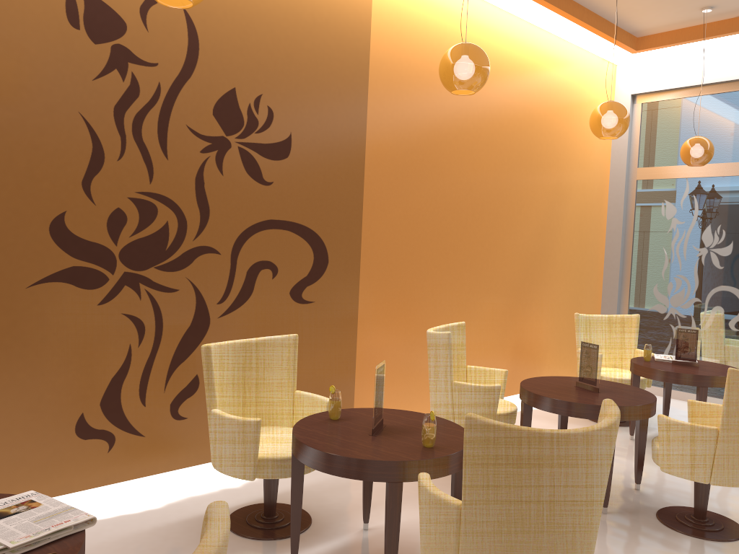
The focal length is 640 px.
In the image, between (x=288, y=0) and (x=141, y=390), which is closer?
(x=141, y=390)

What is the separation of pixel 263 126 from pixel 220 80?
41 centimetres

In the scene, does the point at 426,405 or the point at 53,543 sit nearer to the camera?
the point at 53,543

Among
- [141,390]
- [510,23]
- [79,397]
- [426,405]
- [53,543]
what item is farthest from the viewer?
[510,23]

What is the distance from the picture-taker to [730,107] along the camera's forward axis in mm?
6840

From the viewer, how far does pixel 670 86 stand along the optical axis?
23.7 feet

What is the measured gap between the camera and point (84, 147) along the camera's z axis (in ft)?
11.7

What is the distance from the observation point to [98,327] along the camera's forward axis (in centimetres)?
368

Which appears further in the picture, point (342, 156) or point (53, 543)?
point (342, 156)

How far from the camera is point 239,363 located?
150 inches

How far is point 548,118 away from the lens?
673cm

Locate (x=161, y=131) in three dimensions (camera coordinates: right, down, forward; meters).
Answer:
(-1.25, -0.88, 3.86)

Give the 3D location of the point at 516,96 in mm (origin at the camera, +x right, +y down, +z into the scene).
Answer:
(1450, -1785, 6318)

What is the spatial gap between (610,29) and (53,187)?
5.66m

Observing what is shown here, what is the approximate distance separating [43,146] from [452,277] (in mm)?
3537

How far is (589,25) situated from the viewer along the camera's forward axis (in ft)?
20.8

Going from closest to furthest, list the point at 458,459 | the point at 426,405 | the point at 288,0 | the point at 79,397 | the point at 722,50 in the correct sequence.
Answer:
the point at 458,459 < the point at 79,397 < the point at 288,0 < the point at 426,405 < the point at 722,50

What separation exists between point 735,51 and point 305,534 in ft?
21.4

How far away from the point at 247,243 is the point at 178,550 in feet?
6.38

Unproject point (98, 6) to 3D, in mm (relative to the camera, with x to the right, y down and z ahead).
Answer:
(-1507, -1503, 3560)

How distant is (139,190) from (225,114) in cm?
77

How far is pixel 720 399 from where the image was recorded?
6909 mm

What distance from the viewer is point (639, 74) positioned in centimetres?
747
